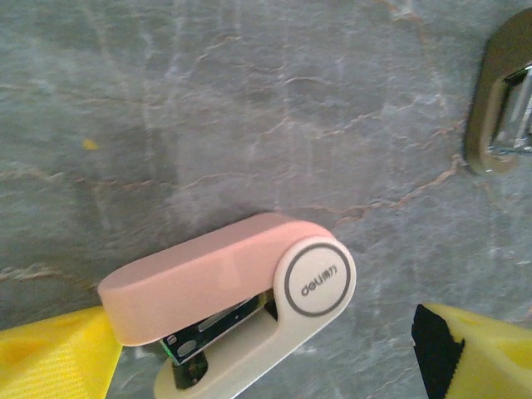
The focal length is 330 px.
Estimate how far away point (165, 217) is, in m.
0.100
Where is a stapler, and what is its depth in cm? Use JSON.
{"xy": [231, 298], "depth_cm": 8.3}
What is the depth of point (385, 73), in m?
0.125
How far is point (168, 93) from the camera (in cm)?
9.7
